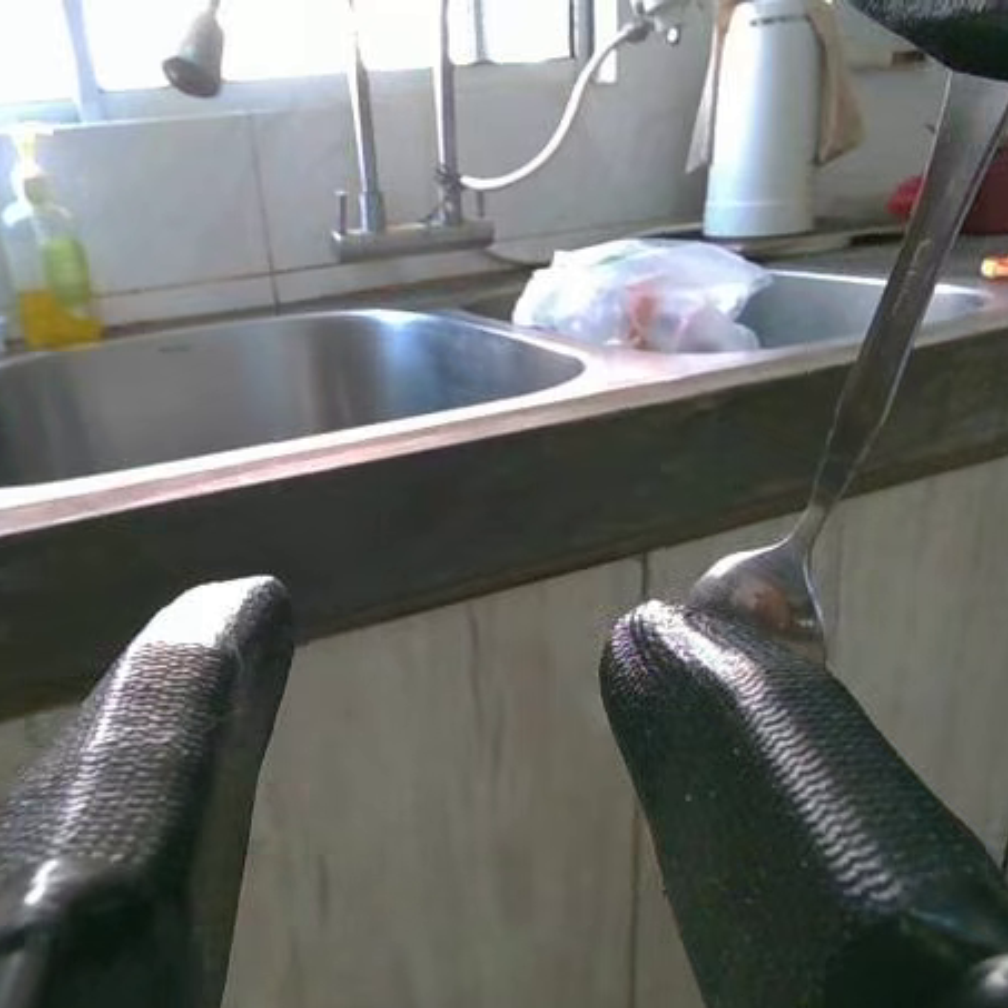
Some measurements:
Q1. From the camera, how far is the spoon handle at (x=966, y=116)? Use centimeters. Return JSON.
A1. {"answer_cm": 13.5}

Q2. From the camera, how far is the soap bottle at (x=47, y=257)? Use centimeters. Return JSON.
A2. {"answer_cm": 79.9}

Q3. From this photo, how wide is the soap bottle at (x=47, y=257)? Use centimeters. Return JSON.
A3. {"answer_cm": 6.5}

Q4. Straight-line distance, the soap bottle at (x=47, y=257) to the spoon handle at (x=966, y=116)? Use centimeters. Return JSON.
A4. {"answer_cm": 78.8}

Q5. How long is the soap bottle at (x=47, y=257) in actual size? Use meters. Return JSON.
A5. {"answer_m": 0.181}

